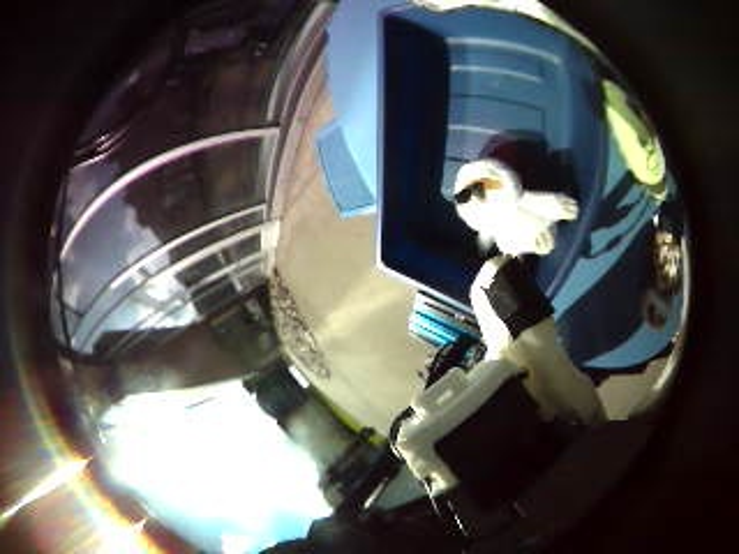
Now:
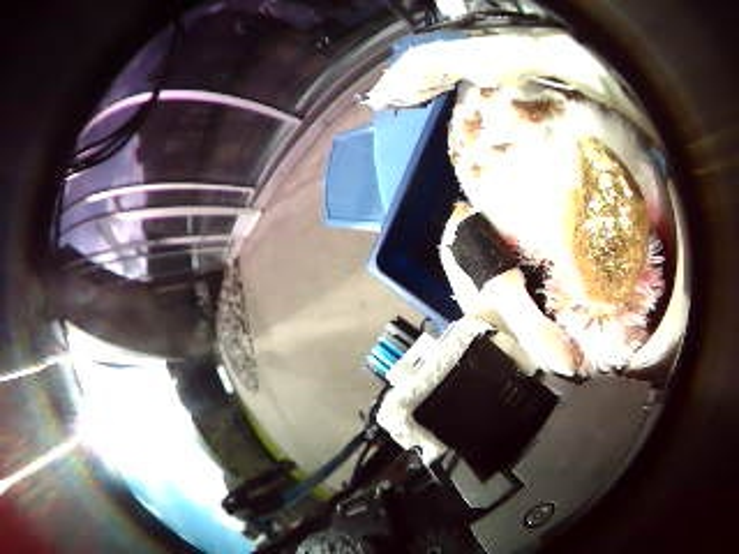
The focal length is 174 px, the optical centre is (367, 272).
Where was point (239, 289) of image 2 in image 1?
[286, 294]
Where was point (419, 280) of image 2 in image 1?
[421, 266]
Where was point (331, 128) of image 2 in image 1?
[310, 120]
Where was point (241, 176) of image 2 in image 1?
[248, 197]
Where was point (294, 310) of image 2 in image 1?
[341, 296]
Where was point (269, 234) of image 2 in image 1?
[295, 237]
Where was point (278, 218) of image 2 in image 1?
[297, 220]
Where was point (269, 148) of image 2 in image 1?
[262, 163]
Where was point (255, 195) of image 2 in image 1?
[268, 208]
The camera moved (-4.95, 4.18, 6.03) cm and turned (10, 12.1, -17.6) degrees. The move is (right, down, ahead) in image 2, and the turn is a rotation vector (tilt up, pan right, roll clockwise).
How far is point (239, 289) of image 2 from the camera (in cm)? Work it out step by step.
Same point in image 1: (286, 294)
Lens distortion: too large to triangulate
Depth by eye ≈ 323.9 cm
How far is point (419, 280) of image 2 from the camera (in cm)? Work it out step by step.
Same point in image 1: (421, 266)
Lens distortion: small
Corrected for the turn = (421, 266) rotated by (-10, -12.1, 17.6) degrees = (378, 307)
Parallax in x = 378 - 419 = -41 px
Pixels from centre = 378 - 367 = 11 px
Depth = (focal length × move right - pixels from centre × move ahead) / parallax = (174 × (-4.95) - 11 × 6.03) / (-41) = (-861.3 - 66.33) / (-41) = -927.63 / (-41) = 22.6 cm
